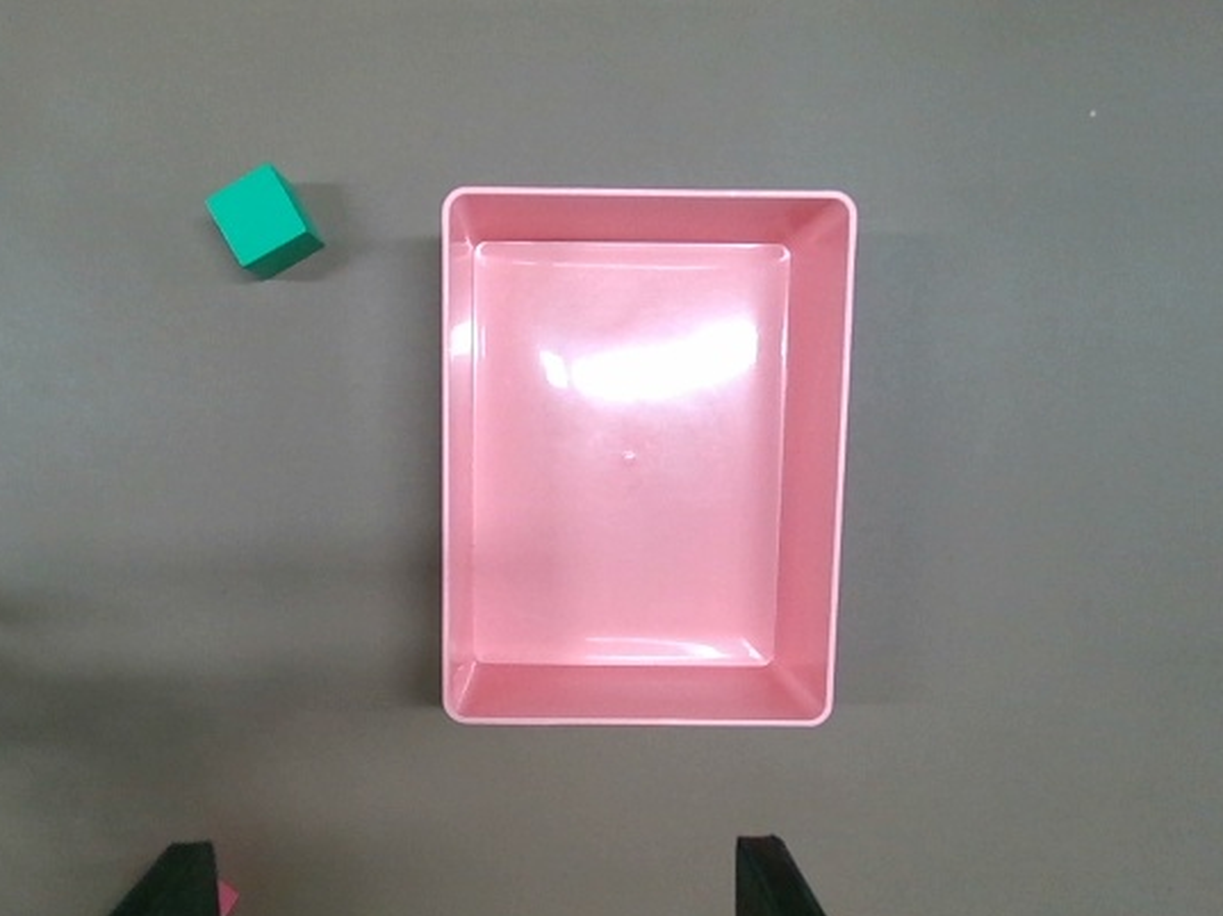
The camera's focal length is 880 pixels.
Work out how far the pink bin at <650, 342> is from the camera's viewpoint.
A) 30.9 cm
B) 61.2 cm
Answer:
B
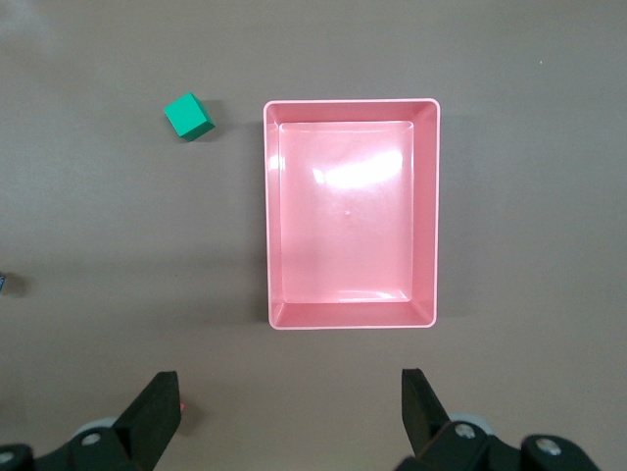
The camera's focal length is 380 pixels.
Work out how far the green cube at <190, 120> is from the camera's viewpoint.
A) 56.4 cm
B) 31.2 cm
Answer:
A
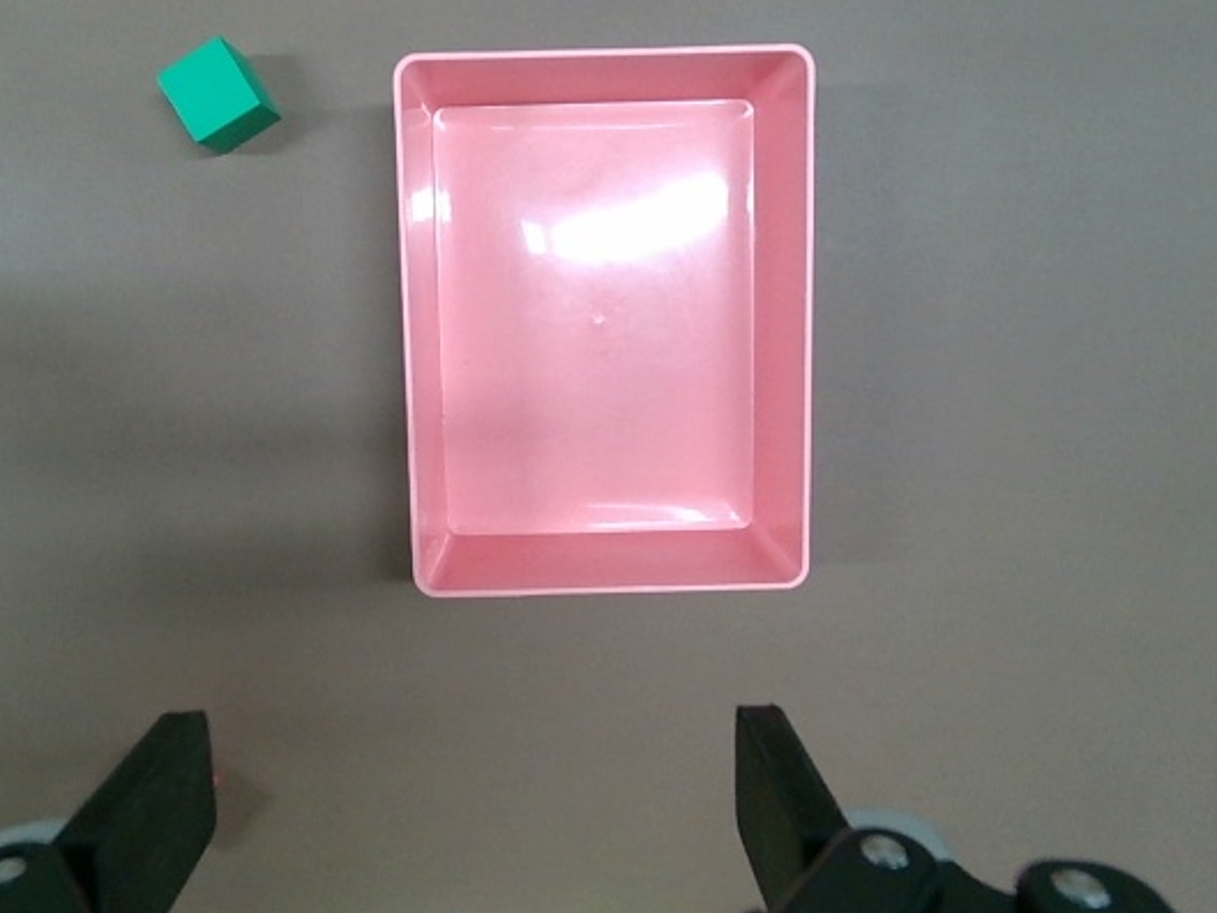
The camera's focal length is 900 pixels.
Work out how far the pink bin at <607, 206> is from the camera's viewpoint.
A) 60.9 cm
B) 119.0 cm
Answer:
A
